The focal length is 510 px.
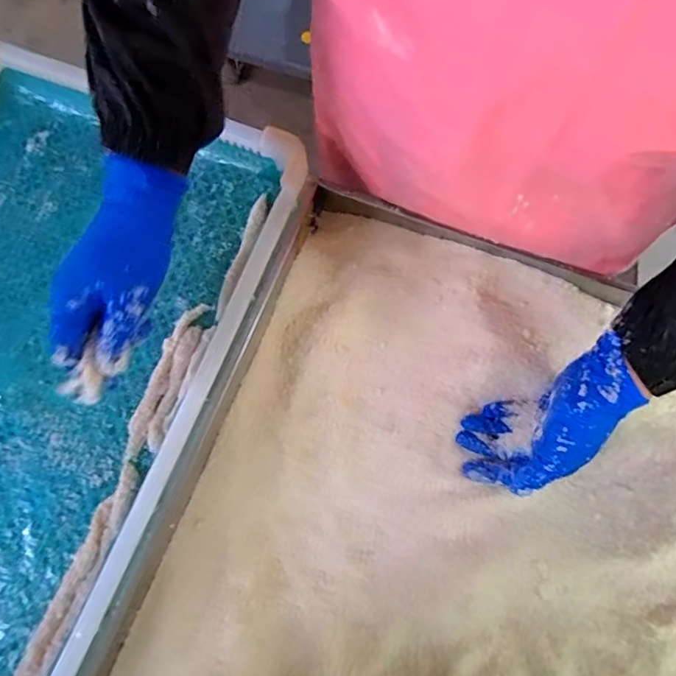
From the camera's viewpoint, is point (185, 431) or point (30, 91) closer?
point (185, 431)

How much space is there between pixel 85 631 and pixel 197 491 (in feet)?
0.427

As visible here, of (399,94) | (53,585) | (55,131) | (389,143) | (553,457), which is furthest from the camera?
(55,131)

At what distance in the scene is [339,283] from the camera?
0.503 m

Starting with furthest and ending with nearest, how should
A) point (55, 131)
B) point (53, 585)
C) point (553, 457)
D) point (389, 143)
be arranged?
1. point (55, 131)
2. point (53, 585)
3. point (553, 457)
4. point (389, 143)

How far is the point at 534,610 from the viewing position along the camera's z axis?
0.441m

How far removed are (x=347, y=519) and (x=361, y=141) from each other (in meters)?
0.349

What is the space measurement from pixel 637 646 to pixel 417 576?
7.59 inches

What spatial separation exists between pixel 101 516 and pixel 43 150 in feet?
1.227

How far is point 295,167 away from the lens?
0.452 m

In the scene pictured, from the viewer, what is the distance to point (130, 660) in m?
0.445

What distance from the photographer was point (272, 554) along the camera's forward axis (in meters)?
0.481

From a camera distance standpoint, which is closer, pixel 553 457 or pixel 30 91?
pixel 553 457

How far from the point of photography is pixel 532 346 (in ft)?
1.528

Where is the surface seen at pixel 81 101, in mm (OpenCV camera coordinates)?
(-269, -248, 541)

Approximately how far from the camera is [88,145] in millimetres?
526

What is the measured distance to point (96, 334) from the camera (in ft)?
1.220

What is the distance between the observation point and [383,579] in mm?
479

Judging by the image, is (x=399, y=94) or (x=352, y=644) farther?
(x=352, y=644)

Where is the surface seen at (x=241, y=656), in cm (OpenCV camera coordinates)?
(-8.3, 27.7, 44.5)

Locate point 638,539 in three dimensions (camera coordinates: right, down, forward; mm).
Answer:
(263, 176, 435)

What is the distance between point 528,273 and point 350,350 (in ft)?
0.615

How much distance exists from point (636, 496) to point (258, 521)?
34.8 centimetres
